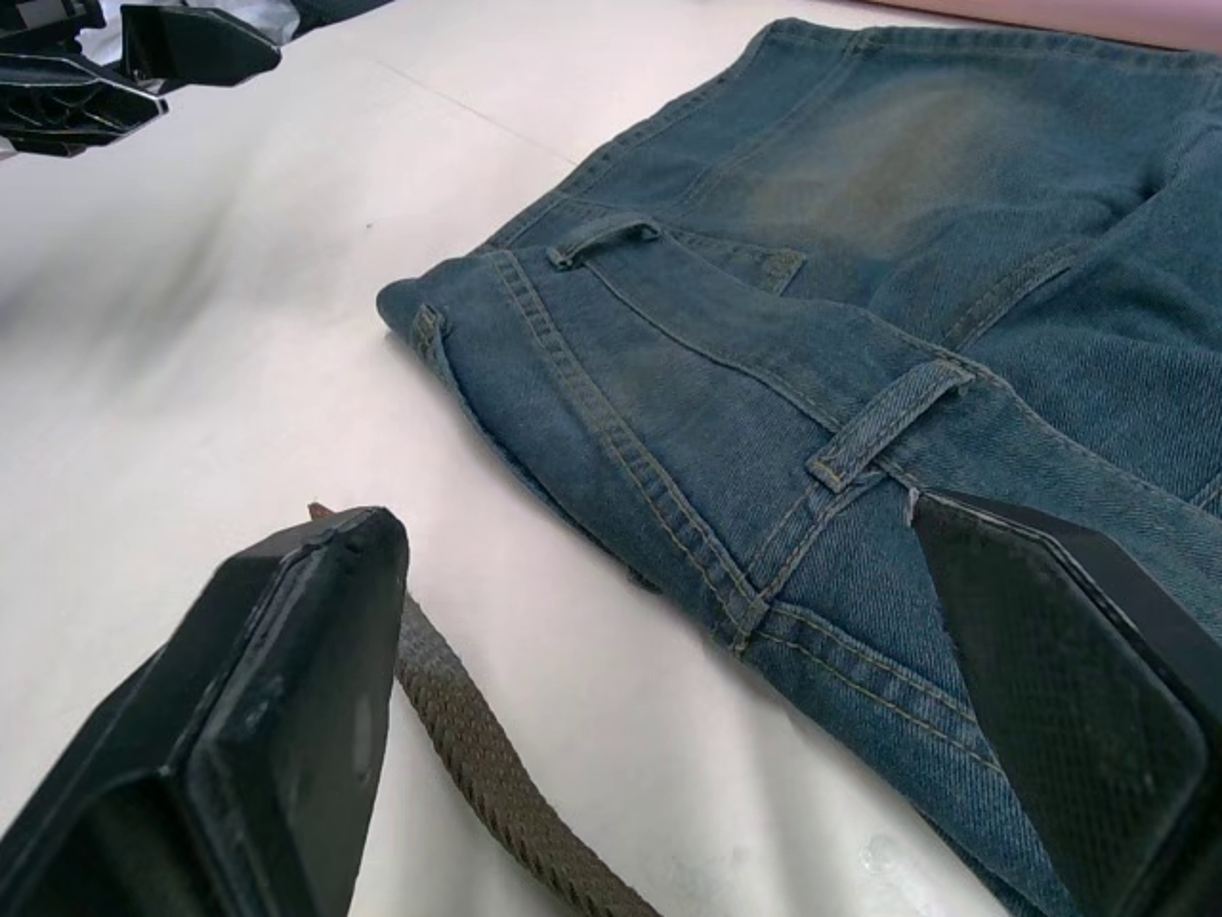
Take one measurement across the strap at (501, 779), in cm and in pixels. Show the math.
True span ≈ 1.6 cm
Opposite edges: (470, 805), (522, 764)
Apparent span = √((522 − 470)² + (805 − 764)²) = 66 px
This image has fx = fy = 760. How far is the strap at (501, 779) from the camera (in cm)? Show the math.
Depth = focal length × true span / apparent span = 760 × 1.6 / 66 = 18.4 cm
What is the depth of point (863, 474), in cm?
20.7
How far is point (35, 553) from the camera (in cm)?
28.5
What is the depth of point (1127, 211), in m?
0.268
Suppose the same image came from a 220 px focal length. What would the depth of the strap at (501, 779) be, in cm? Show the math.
Depth = focal length × true span / apparent span = 220 × 1.6 / 66 = 5.3 cm
